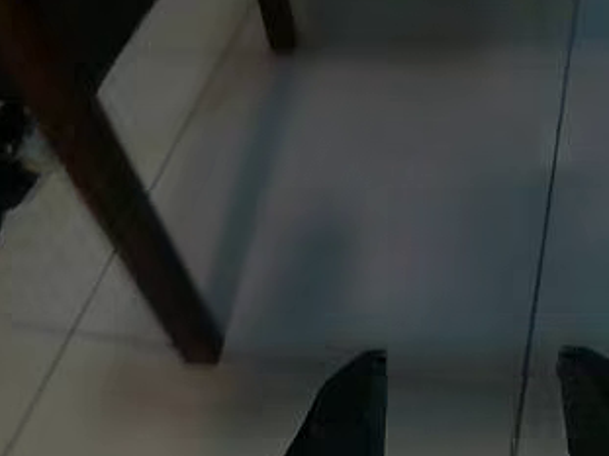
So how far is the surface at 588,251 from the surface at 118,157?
around 21 in
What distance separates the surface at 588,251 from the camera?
around 36 in
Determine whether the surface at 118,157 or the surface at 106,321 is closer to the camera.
the surface at 118,157
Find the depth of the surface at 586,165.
around 39 in
